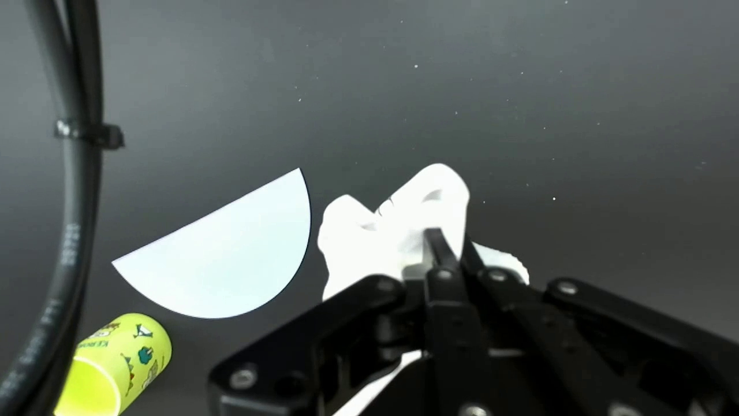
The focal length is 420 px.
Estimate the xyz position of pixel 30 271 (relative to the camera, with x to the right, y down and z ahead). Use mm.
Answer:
(-416, 75, 518)

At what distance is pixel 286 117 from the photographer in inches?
17.26

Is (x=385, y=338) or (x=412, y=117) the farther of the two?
(x=412, y=117)

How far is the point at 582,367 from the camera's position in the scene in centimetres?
8.2

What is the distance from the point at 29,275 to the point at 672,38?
0.744m

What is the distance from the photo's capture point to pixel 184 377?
52.9 centimetres

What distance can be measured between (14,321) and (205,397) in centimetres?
63.4

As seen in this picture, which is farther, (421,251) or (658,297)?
(658,297)

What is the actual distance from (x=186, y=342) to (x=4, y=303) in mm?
241

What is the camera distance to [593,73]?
39.7 cm

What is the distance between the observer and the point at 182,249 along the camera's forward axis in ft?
1.600

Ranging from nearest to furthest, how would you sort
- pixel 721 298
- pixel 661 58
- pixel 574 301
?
pixel 574 301, pixel 661 58, pixel 721 298

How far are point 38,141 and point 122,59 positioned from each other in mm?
143

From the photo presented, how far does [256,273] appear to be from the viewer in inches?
19.02

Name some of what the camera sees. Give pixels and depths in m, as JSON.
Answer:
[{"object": "small white soft cloth towel", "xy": [370, 248], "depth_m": 0.192}]

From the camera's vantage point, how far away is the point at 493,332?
4.49 inches

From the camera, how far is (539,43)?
396 millimetres

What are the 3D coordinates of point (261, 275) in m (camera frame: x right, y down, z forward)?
(-0.126, 0.074, 0.483)
